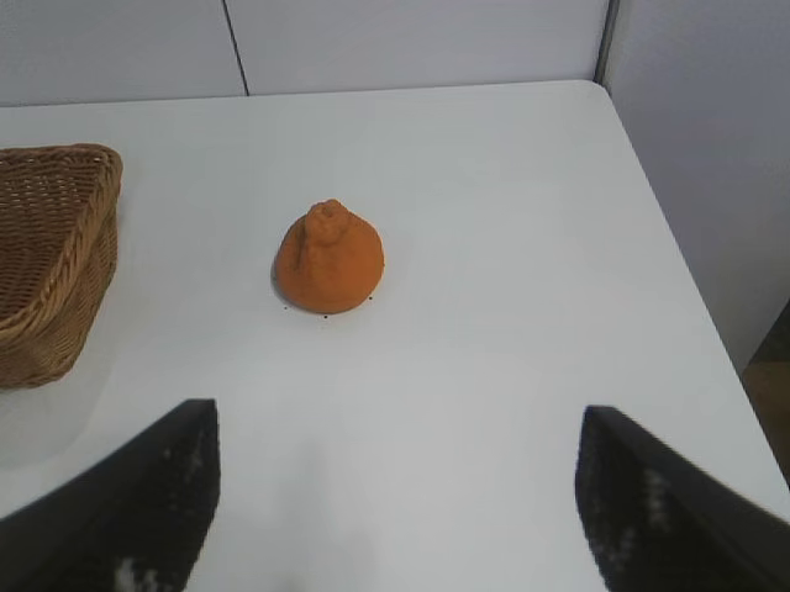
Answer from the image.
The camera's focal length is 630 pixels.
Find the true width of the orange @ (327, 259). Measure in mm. ~81 mm
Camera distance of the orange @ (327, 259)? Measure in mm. ~455 mm
